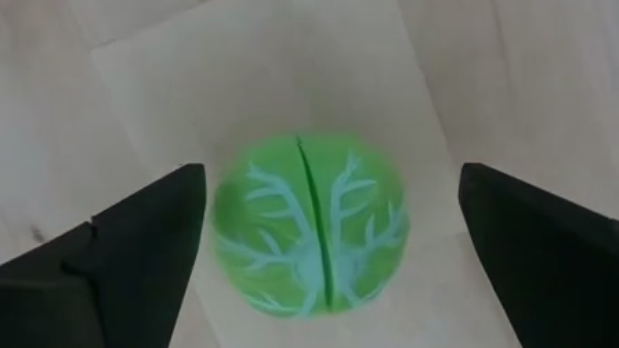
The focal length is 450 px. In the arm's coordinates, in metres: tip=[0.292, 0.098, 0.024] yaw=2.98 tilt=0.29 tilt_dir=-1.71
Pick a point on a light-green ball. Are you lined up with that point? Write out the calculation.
Light-green ball: at (310, 223)
Going straight down, the gripper lands at: (337, 187)
Error right in the image ≈ -0.007 m
Error up in the image ≈ -0.006 m
Image right, in the arm's axes = (cos(yaw), sin(yaw)) = (cos(2.98), sin(2.98)) = (-0.987, 0.161)
Image up, in the arm's axes = (-sin(yaw), cos(yaw)) = (-0.161, -0.987)
Move = error right * image right + error up * image up = -0.007 * (-0.987, 0.161) + (-0.006) * (-0.161, -0.987) = (0.008, 0.005) m
Target = tip + move = (0.292, 0.098) + (0.008, 0.005) = (0.300, 0.103) m
Distance to move = sqrt(0.008^2 + 0.005^2) = 0.009 m
Lined up (within 0.02 m)? 0.009 < 0.02, so yes
